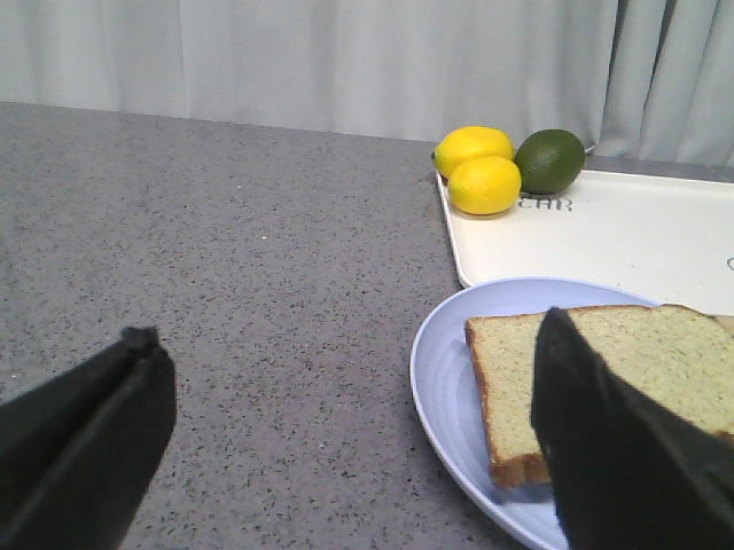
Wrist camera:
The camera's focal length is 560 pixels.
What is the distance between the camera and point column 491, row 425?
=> 11.1 inches
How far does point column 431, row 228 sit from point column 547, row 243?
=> 4.2 inches
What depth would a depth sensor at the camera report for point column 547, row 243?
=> 20.5 inches
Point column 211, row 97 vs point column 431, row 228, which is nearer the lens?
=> point column 431, row 228
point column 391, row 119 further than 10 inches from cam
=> yes
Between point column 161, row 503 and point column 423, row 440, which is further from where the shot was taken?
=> point column 423, row 440
